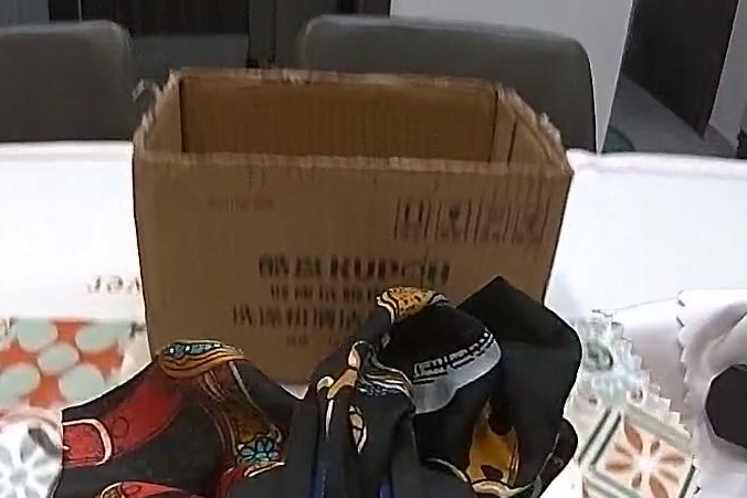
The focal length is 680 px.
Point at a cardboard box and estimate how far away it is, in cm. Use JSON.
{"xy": [292, 197], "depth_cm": 33.6}
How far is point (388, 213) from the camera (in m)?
0.34
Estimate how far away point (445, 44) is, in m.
0.77
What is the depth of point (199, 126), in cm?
46.0
